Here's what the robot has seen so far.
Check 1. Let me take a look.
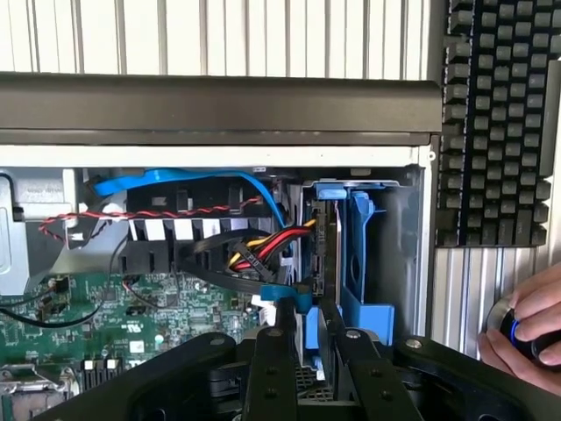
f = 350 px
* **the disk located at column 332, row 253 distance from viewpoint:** 21.1 cm
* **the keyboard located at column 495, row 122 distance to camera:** 33.9 cm
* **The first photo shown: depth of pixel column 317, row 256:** 20.9 cm
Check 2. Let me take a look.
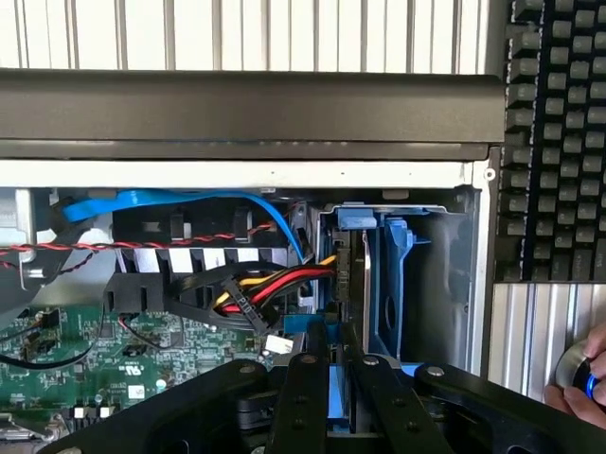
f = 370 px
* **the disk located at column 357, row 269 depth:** 17.8 cm
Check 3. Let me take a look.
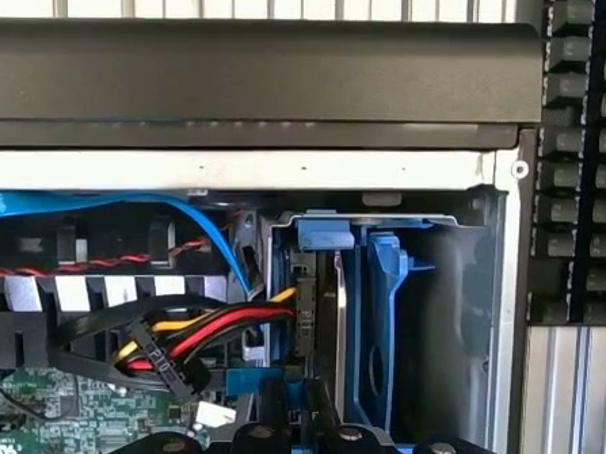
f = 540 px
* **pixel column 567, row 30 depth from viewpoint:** 30.8 cm
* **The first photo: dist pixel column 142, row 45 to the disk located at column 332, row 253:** 28.0 cm
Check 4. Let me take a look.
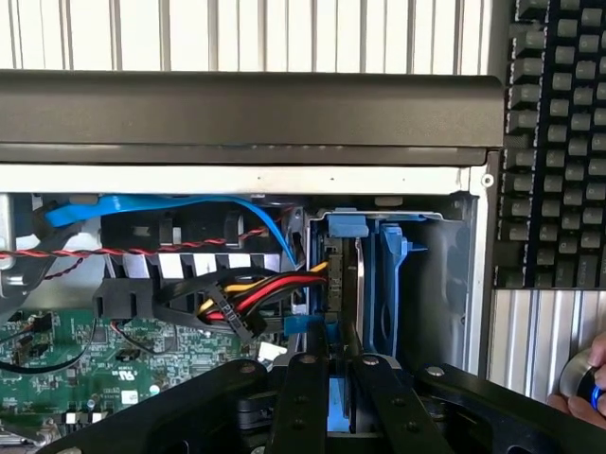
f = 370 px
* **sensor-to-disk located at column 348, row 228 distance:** 15.7 cm
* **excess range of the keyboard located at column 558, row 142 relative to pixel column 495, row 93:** 13.7 cm
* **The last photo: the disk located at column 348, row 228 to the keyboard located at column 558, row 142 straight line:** 22.8 cm
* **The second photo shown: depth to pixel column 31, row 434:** 31.5 cm
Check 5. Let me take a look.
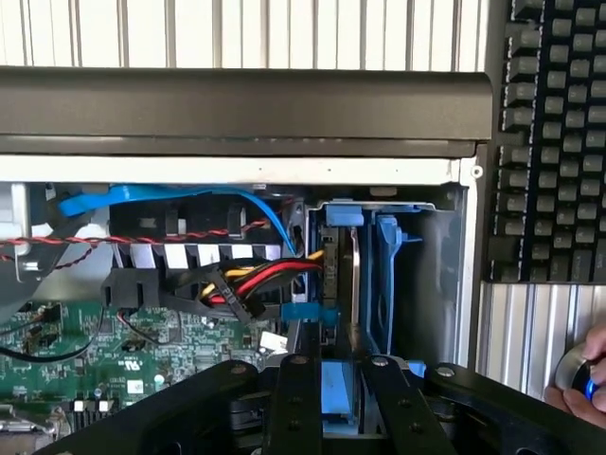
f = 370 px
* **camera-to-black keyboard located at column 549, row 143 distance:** 29.3 cm
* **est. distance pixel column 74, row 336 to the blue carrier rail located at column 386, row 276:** 27.5 cm
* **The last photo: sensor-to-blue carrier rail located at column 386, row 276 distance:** 20.6 cm
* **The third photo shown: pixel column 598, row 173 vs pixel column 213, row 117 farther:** pixel column 598, row 173
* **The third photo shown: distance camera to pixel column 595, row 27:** 30.7 cm
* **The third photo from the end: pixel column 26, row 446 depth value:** 29.5 cm
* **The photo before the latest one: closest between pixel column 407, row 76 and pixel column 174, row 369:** pixel column 407, row 76
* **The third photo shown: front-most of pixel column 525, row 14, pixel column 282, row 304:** pixel column 282, row 304
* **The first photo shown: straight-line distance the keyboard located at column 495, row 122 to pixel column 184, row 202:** 30.9 cm
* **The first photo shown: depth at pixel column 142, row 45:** 33.4 cm
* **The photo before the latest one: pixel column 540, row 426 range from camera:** 7.7 cm
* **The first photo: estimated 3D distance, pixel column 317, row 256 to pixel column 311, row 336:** 4.9 cm
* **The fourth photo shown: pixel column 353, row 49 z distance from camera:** 30.7 cm
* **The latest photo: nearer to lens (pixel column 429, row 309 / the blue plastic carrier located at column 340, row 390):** the blue plastic carrier located at column 340, row 390
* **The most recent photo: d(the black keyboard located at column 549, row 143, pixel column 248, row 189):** 25.0 cm
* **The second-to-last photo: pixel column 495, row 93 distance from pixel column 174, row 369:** 30.2 cm
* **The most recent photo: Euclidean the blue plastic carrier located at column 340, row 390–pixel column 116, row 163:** 14.3 cm
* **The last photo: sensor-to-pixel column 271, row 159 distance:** 15.4 cm
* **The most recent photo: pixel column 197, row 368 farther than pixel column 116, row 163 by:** 16.9 cm
